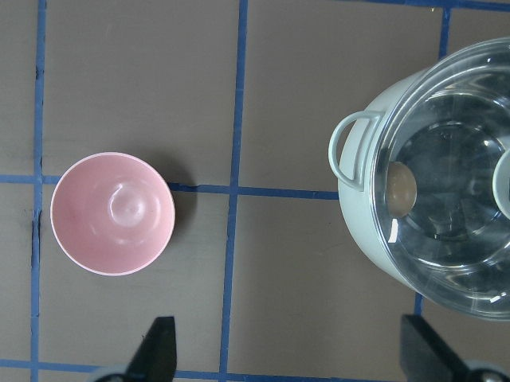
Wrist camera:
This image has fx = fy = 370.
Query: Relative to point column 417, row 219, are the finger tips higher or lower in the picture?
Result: lower
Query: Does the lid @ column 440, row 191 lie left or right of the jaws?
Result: right
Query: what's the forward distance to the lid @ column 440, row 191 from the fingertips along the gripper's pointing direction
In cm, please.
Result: 26.1
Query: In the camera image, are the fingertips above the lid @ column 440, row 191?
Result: no
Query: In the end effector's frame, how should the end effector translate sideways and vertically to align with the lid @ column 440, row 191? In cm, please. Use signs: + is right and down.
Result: [19.5, -3.1]
